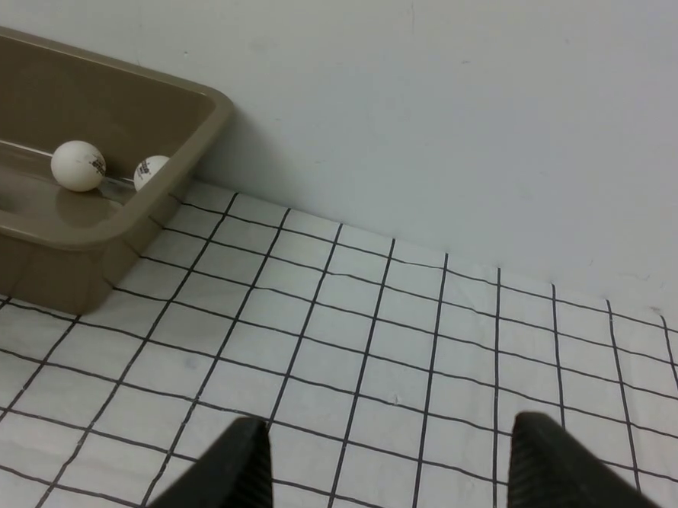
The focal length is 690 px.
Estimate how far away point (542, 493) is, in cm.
9.8
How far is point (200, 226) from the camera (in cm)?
55.9
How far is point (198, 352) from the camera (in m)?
0.46
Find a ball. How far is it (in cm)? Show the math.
Position in the image: (78, 166)
Endpoints: (78, 141), (78, 191)
Apparent size = 191 - 141 = 50 px
True size ≈ 3.9 cm
Depth = focal length * true size / apparent size = 690 * 3.9 / 50 = 53.8 cm
